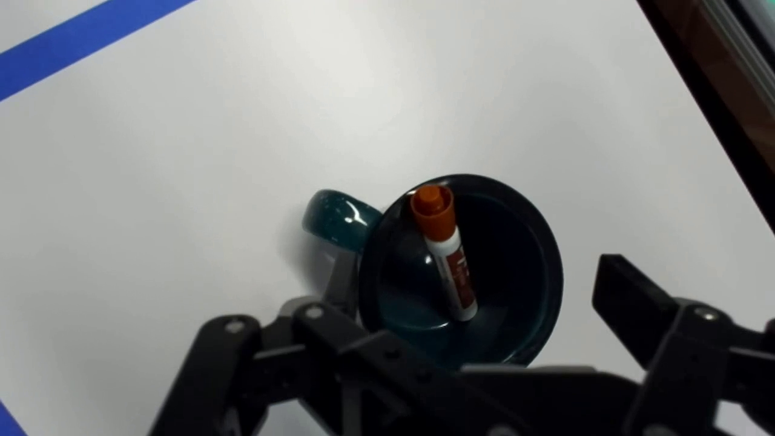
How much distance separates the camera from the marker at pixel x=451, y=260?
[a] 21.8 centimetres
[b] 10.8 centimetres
[a] 21.8 centimetres
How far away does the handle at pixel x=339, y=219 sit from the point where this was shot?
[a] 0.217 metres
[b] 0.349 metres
[a] 0.217 metres
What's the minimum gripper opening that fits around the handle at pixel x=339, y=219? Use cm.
2.5 centimetres.
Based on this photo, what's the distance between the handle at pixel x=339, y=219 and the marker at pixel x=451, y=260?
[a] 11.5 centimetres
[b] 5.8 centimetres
[b] 5.8 centimetres
